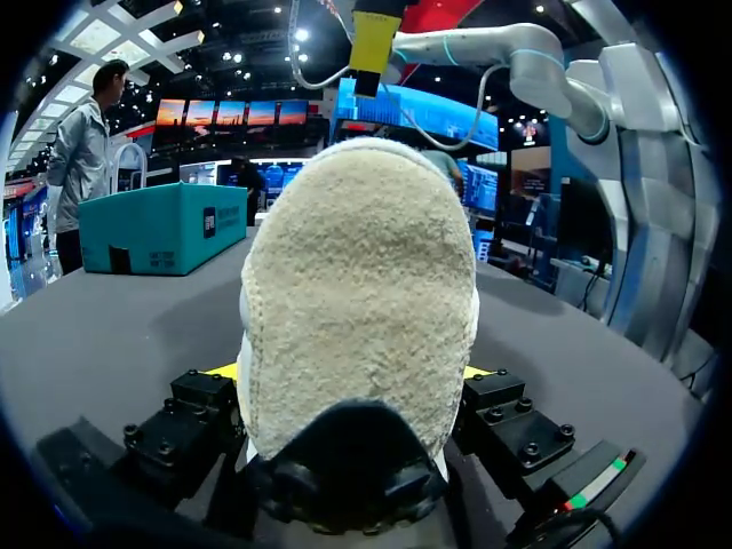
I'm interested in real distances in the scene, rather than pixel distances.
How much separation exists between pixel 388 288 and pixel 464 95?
15.865 ft

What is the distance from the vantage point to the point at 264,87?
3.841 metres

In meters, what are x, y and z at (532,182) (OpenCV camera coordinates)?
(2.929, -1.544, 3.097)

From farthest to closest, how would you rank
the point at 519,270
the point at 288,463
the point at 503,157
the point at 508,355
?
the point at 503,157 → the point at 519,270 → the point at 508,355 → the point at 288,463

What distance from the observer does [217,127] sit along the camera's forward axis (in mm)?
3916

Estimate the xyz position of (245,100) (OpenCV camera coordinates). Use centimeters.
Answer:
(-248.4, -380.9, 385.5)

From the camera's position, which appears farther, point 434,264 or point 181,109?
point 181,109

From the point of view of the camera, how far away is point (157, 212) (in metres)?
0.259

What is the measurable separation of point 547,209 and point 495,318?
2.546 meters

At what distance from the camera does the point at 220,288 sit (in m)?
0.273

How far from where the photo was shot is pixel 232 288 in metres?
0.280

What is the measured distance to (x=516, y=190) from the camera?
347.7 cm

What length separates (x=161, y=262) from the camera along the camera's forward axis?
0.282 metres

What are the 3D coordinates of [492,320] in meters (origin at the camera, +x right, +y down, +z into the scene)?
(0.151, 0.053, 0.241)

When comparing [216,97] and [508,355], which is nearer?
[508,355]

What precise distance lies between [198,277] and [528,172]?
457.2cm

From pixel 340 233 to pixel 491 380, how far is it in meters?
0.072

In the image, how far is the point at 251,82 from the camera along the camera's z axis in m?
3.705

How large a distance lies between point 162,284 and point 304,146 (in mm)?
5099

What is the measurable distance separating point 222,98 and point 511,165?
6.173 m

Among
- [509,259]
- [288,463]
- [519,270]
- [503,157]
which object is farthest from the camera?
[503,157]

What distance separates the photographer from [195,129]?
3.775 m

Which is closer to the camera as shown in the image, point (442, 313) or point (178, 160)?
point (442, 313)
